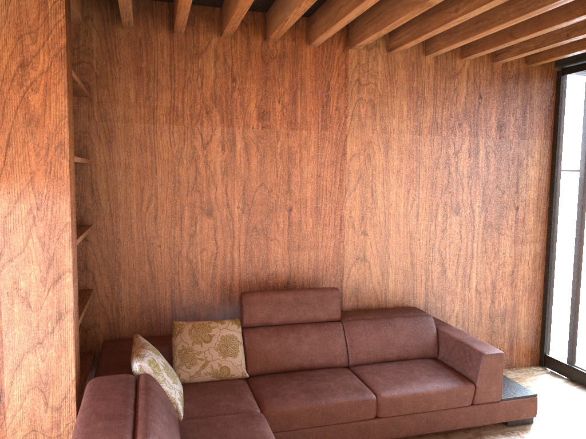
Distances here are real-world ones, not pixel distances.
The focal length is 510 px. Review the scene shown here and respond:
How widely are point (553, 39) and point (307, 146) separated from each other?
164cm

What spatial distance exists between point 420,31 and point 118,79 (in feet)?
5.86

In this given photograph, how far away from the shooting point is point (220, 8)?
305 centimetres

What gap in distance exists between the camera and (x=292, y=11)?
8.44 feet

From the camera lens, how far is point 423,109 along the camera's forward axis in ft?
11.5

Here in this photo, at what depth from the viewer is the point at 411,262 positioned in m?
3.59

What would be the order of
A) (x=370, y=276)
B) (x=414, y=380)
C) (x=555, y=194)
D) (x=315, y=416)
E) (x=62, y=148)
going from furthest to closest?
(x=555, y=194) → (x=370, y=276) → (x=414, y=380) → (x=315, y=416) → (x=62, y=148)

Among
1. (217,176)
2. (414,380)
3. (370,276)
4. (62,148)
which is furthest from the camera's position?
(370,276)

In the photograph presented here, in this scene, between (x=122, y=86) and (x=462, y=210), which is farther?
(x=462, y=210)

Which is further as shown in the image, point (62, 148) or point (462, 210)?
point (462, 210)

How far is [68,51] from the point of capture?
212cm

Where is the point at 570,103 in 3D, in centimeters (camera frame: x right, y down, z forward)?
(196, -87, 370)

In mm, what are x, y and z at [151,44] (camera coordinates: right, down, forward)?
(-872, -1037, 2961)

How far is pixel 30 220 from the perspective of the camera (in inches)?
82.8

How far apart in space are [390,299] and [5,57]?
2.67m

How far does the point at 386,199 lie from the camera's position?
349 cm

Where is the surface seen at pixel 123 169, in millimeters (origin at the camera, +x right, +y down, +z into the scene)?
(-1042, -311, 2980)

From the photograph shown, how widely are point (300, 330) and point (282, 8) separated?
1.85 m

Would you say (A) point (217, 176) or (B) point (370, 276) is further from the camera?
(B) point (370, 276)

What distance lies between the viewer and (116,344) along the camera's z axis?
2937 mm

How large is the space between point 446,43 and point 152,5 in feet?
5.95

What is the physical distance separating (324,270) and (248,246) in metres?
0.54

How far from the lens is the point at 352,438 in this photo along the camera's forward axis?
2692 millimetres
